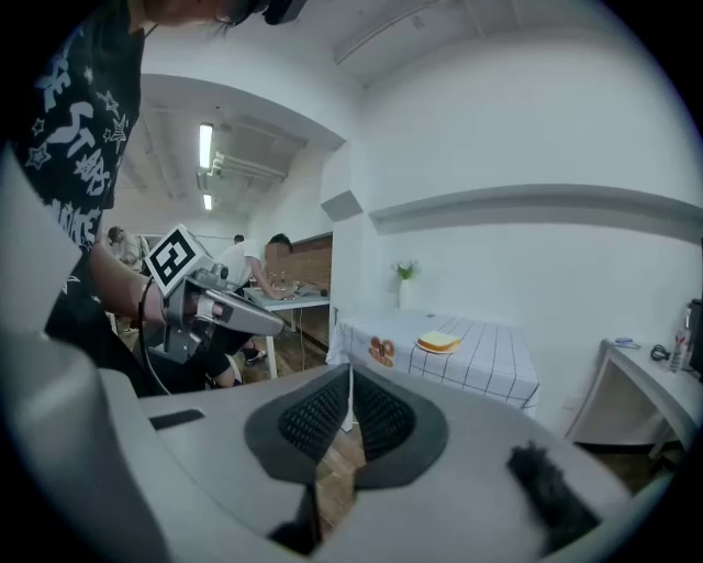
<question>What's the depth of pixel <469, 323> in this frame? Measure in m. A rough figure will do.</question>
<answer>The depth is 0.72 m.</answer>
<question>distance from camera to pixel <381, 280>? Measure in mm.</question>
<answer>Pixel <381, 280> sits about 1218 mm away.</answer>
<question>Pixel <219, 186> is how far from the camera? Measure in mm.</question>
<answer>The depth is 3028 mm.</answer>
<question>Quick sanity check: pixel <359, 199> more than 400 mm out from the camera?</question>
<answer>Yep</answer>
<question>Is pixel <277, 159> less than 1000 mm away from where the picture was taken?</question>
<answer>Nope</answer>
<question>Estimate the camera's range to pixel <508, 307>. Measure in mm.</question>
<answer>It's 631 mm away.</answer>
